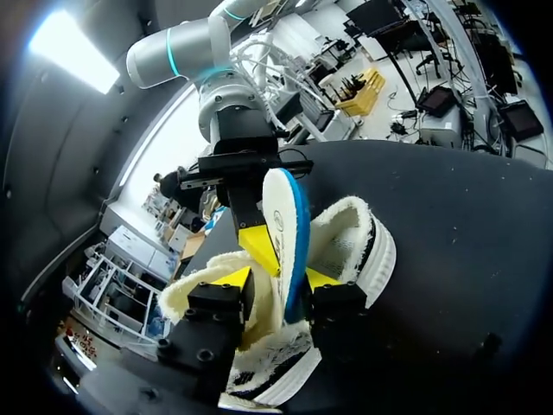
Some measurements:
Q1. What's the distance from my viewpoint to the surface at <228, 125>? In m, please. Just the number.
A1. 0.167

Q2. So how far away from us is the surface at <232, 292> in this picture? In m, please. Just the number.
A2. 0.081

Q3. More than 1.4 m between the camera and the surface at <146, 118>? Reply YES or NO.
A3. YES

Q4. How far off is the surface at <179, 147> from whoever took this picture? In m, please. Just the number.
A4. 3.912

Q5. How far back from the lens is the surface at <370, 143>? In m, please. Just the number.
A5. 0.233

